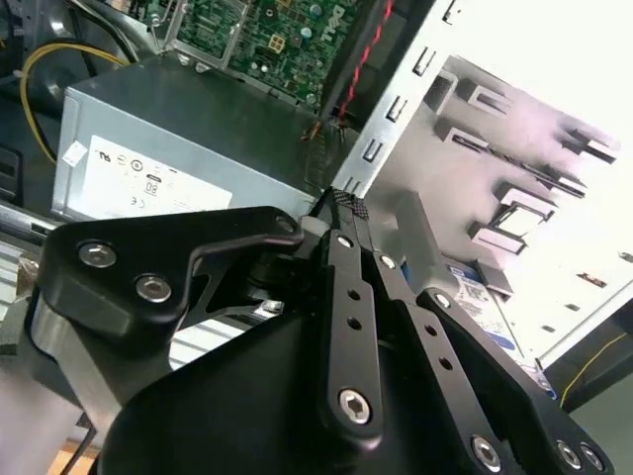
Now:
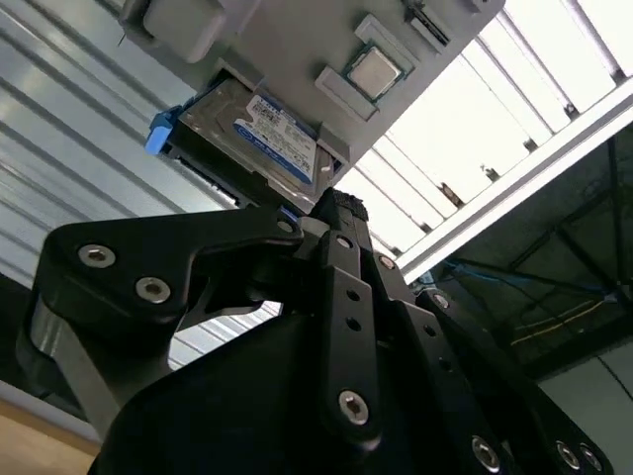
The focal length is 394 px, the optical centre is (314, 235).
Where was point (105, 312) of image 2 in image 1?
on the gripper
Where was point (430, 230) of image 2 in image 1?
[578, 309]
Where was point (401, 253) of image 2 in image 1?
[553, 330]
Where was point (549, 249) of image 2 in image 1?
out of view
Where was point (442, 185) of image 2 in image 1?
[584, 276]
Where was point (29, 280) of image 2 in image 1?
hidden
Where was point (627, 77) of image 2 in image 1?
out of view
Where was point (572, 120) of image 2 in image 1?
out of view
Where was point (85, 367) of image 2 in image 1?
on the gripper
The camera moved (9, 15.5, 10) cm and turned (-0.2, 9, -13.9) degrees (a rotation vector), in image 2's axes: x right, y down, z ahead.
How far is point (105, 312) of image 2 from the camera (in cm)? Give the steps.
Same point in image 1: it moves with the camera, so can't triangulate
Depth by eye ≈ 6.7 cm
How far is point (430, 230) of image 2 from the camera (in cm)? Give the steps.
Same point in image 1: (578, 309)
Lens distortion: small
With the camera's turn undone = (578, 309) rotated by (0.2, -9, 13.9) degrees = (474, 351)
Disparity in y = 351 − 230 = 121 px
Pixels from centre = 351 − 235 = 116 px
Depth = (focal length × move down − pixels from centre × move ahead) ÷ disparity = (394 × 15.5 − 116 × 10) ÷ 121 = (6107 − 1160) ÷ 121 = 4947 ÷ 121 = 40.9 cm
